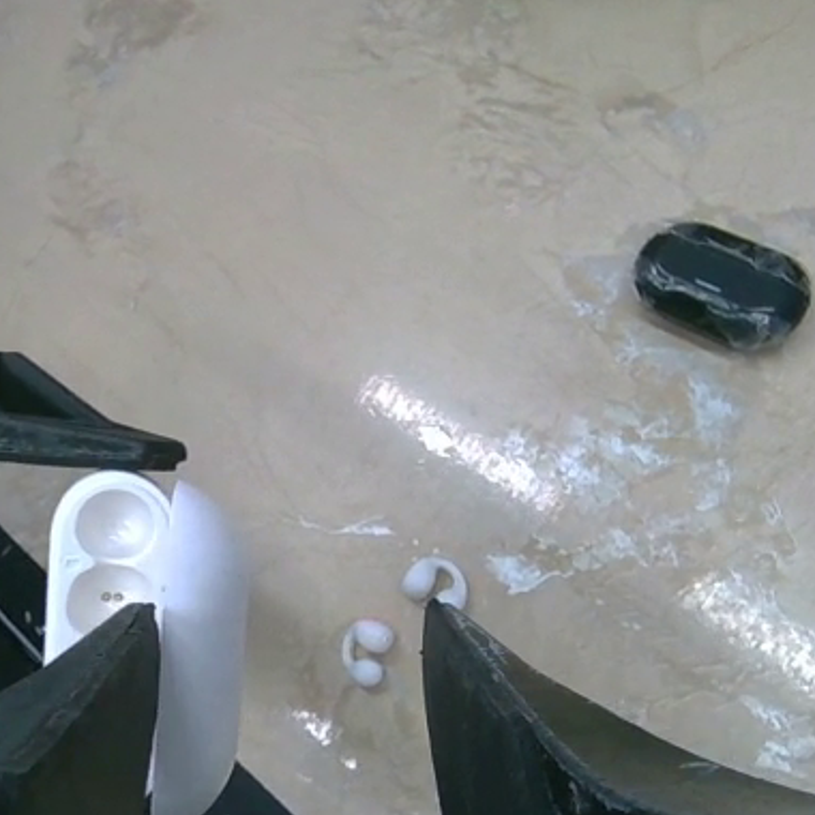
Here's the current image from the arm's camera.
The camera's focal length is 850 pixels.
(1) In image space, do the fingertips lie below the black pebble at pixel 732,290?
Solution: Yes.
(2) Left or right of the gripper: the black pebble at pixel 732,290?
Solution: For the black pebble at pixel 732,290, it's right.
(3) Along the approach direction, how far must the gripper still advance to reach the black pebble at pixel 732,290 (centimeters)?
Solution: Roughly 19.0 cm ahead of the tips.
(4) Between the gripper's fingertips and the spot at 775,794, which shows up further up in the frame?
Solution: The gripper's fingertips are further up in the frame.
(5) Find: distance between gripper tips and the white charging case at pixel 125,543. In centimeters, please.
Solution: Approximately 3.7 cm.
